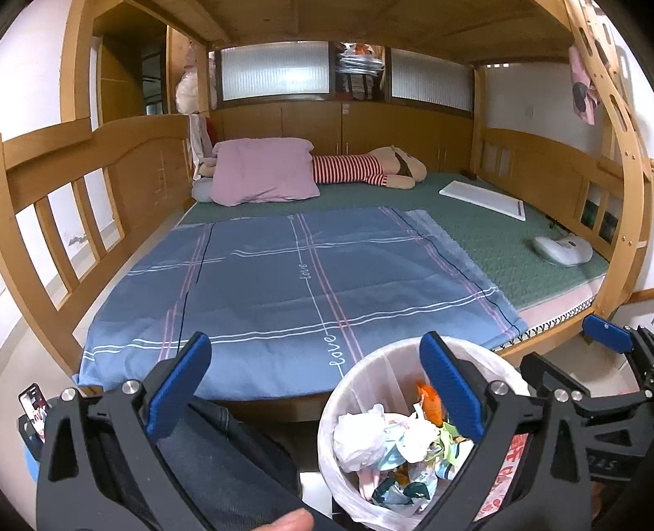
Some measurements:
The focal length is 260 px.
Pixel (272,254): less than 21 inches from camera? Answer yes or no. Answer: No.
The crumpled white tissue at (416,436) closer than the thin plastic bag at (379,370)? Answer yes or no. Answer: Yes.
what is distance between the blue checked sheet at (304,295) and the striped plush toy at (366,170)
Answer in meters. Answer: 0.975 meters.
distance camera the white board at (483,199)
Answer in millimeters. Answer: 1178 millimeters.
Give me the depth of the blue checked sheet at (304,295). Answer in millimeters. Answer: 548 millimeters.
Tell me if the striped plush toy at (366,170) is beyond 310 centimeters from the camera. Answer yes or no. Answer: No.
